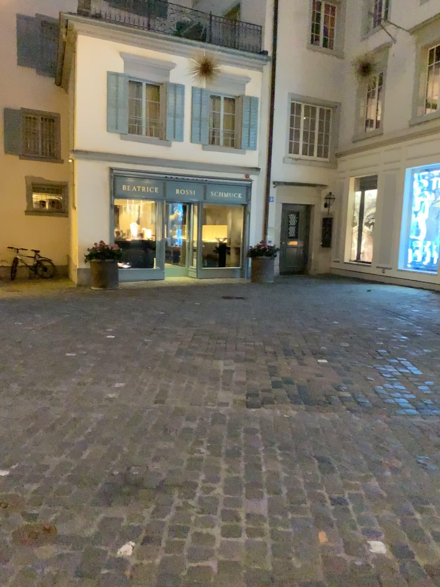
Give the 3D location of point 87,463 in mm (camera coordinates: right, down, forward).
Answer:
(-722, 963, 2662)

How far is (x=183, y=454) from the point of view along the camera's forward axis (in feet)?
9.22

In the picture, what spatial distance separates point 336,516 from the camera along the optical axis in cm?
220

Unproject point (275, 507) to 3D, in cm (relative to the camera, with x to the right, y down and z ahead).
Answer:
(26, 102, 226)

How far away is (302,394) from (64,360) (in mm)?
2322

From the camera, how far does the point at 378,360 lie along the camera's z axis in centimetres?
490

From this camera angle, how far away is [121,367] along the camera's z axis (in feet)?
14.9

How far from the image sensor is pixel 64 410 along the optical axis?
3.44 metres

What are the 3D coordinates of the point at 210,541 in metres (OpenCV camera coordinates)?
(-0.03, 1.04, 1.99)

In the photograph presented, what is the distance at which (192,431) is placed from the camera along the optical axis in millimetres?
3143

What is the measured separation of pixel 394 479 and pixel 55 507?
170 centimetres

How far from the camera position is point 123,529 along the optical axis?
6.78ft

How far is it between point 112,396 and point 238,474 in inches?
59.5

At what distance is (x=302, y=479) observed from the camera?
254cm

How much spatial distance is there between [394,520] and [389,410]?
150 cm

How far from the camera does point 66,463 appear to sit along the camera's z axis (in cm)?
265
